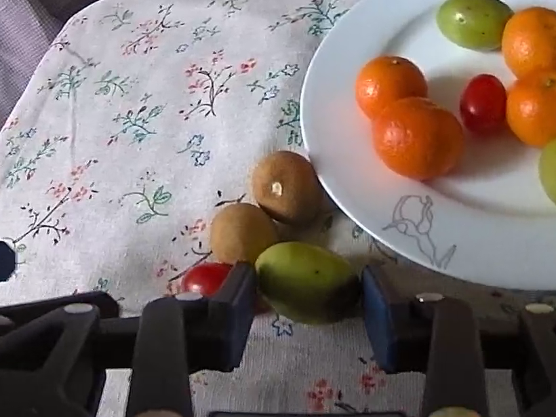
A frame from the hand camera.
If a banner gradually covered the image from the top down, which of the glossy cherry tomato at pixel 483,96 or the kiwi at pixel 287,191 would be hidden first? the glossy cherry tomato
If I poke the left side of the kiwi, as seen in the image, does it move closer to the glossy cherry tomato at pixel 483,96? yes
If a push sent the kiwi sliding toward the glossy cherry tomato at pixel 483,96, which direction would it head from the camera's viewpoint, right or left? right
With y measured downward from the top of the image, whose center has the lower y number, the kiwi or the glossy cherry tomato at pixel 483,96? the glossy cherry tomato
